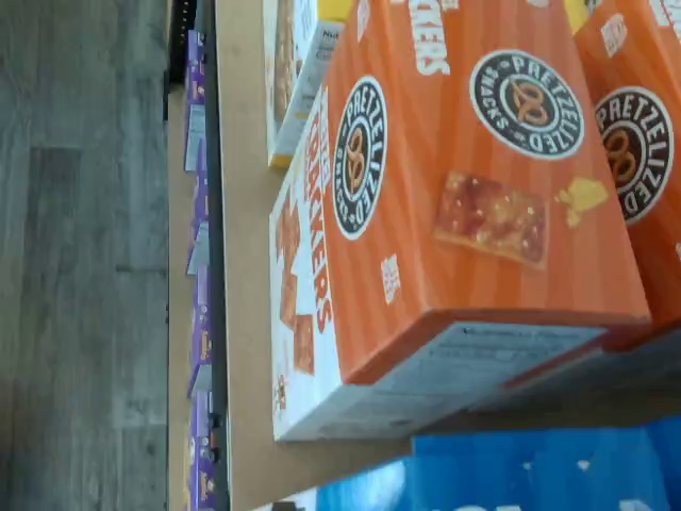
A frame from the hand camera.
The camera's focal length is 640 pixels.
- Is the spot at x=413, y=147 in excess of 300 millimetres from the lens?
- No
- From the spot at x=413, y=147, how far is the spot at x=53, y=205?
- About 107.2 centimetres, straight-line.
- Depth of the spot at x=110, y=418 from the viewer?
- Somewhere near 100.3 centimetres.
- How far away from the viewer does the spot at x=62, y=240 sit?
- Somewhere near 109.5 centimetres.
